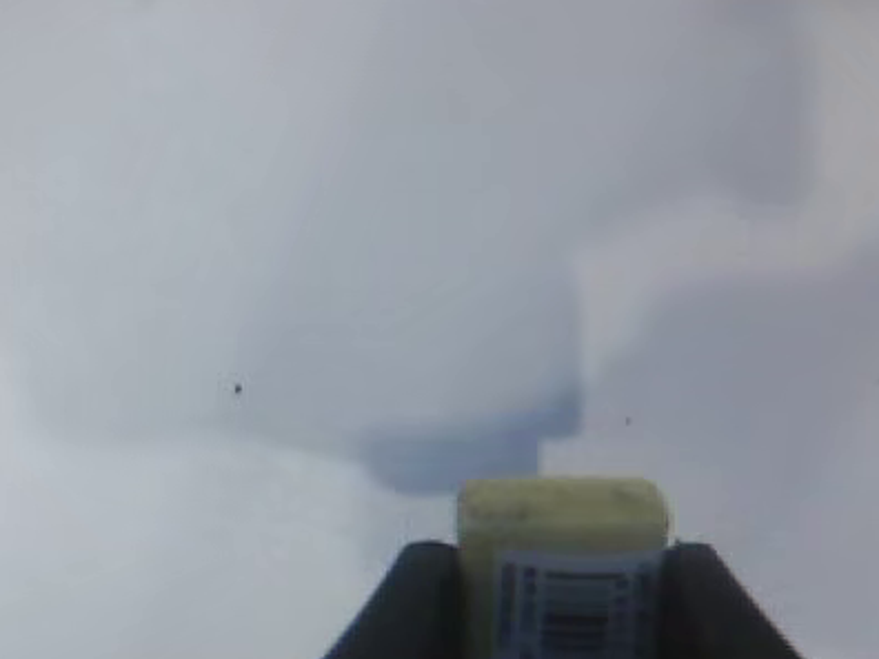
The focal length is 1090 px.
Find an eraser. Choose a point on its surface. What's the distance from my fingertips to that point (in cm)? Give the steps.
Where the fingertips would meet: at (558, 624), depth: about 12.0 cm
Eraser: at (560, 635), depth: about 10.8 cm
Ahead = object depth - fingertip depth = 10.8 - 12.0 = -1.2 cm
Right of the fingertips: about 0.0 cm
Down from the fingertips: about -0.2 cm
Distance = sqrt(ahead^2 + right^2 + down^2) = sqrt((-1.2)^2 + 0.0^2 + (-0.2)^2) = 1.2 cm
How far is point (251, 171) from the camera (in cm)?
14.3
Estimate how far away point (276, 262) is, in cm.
14.6
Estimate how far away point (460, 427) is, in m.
0.154
